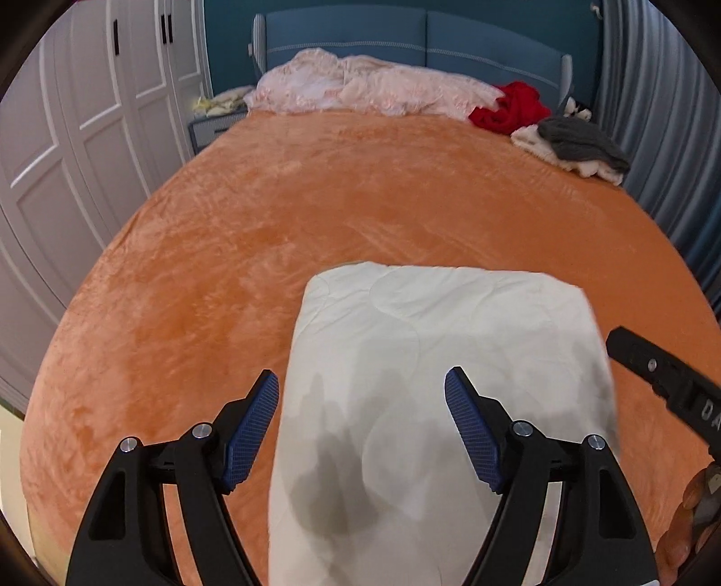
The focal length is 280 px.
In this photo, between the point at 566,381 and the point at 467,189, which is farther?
the point at 467,189

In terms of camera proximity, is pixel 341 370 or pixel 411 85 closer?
pixel 341 370

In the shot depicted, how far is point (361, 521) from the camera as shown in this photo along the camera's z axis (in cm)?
11.6

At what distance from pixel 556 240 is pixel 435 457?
0.485 m

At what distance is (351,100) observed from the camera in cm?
92.6

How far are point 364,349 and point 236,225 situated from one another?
0.354m

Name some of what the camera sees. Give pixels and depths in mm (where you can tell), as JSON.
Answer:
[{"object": "blue headboard", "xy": [428, 40]}, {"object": "pink bedspread", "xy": [370, 85], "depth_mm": 911}, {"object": "orange bed cover", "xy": [315, 216], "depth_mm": 437}, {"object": "red garment", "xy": [509, 107], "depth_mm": 874}, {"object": "cream quilted garment", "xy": [432, 360], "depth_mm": 172}]

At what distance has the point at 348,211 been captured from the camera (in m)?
0.447

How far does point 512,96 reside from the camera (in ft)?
2.905

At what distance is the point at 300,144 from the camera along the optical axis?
0.672 m

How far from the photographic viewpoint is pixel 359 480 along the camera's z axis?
0.430 ft

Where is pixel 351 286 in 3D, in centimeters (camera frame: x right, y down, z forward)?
(-0.9, -1.6, 24.4)

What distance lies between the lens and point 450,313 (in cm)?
19.7

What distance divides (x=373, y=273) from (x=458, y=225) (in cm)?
25.4

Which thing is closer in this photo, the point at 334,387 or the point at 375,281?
the point at 334,387

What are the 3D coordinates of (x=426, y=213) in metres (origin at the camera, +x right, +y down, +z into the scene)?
(0.108, -0.152, 0.447)

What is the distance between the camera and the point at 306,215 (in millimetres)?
440

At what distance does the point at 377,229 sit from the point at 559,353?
31.4 cm
